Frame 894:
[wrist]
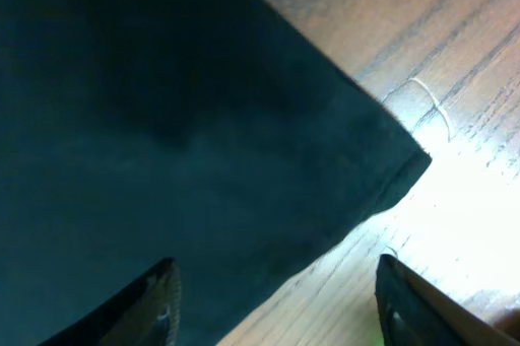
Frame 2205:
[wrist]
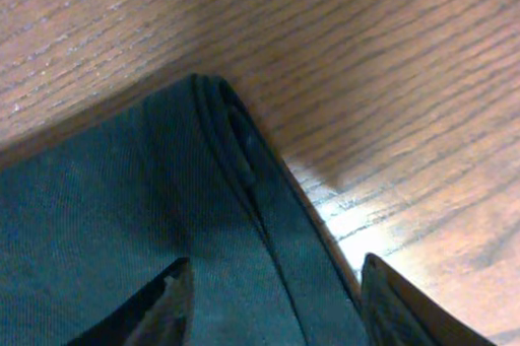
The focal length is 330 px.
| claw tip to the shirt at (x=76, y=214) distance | 7.1 cm |
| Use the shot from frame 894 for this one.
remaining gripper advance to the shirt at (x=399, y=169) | 5.1 cm |
